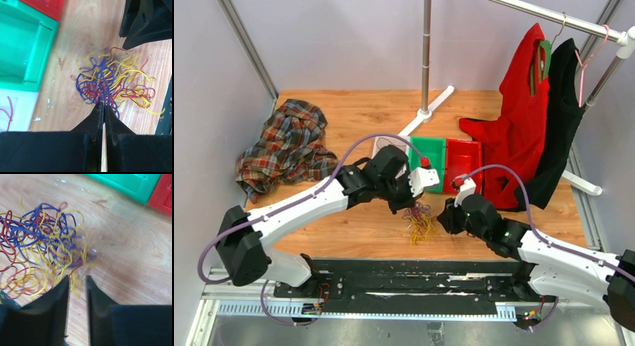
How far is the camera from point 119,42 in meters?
0.275

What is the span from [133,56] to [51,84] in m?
0.161

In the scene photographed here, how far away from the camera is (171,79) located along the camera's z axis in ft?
0.901

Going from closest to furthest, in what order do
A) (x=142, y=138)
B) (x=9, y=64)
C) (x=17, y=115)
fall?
1. (x=142, y=138)
2. (x=17, y=115)
3. (x=9, y=64)

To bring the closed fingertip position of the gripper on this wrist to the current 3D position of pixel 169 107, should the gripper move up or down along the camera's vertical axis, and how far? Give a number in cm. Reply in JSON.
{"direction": "down", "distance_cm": 2.2}

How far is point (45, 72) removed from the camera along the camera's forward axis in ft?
0.978

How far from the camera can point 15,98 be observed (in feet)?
0.854

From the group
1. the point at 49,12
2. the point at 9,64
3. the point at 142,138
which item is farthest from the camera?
the point at 9,64

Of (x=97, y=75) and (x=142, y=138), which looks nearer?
(x=142, y=138)

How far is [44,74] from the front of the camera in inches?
11.75

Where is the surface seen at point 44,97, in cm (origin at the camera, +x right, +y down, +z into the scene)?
(-7.7, 2.2, 30.3)

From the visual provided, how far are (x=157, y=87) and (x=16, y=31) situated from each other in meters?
0.279

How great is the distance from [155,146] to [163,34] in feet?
0.568

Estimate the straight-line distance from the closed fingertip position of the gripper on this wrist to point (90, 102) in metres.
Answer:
0.144

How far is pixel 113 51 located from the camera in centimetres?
27.8

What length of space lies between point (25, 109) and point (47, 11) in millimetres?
159

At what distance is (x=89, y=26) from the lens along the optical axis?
0.918 ft

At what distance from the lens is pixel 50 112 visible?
0.997ft

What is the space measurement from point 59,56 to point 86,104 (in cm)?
10.1

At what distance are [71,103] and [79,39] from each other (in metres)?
0.119

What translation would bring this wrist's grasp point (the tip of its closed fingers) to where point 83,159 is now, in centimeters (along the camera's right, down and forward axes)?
(-1.9, -0.3, -11.2)

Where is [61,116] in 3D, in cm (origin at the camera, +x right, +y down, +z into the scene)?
(-4.6, 5.8, 30.2)

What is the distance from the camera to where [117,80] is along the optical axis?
0.278 meters

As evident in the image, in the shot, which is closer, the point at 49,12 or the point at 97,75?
the point at 49,12

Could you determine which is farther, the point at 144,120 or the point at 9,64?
the point at 9,64

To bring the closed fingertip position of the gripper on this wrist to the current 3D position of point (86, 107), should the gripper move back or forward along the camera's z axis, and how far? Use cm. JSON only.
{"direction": "forward", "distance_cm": 14.6}

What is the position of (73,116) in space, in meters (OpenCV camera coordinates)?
(-0.023, 0.058, 0.299)
